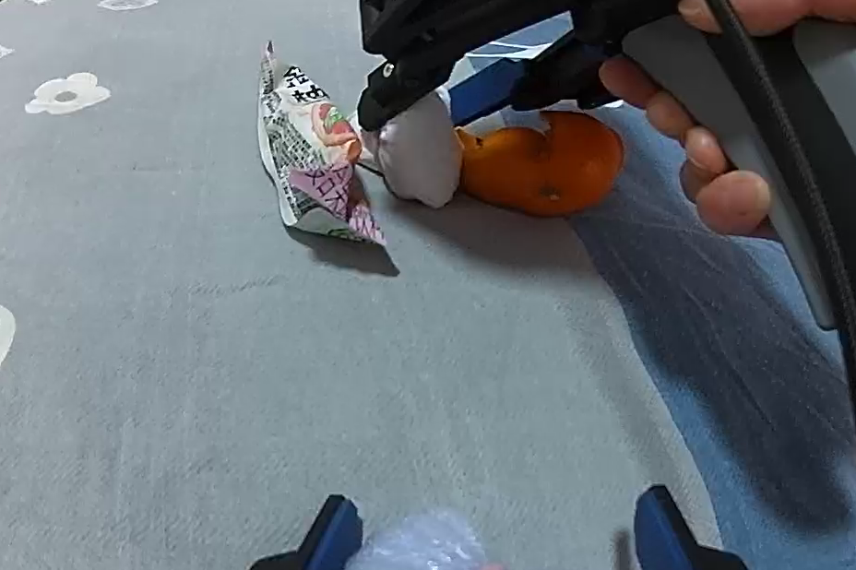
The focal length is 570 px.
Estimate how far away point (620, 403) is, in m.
0.17
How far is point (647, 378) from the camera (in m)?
0.18
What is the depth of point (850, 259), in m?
0.10
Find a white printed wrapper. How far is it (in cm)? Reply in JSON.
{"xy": [308, 140], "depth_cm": 19.4}
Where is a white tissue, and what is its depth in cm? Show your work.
Location: (415, 152)
Endpoints: (383, 177), (458, 138)
Apparent span = √((458 − 383)² + (177 − 138)²) = 85 px
Physical span ≈ 3.1 cm
Depth = focal length × physical span ÷ apparent span = 570 × 3.1 ÷ 85 = 20.8 cm
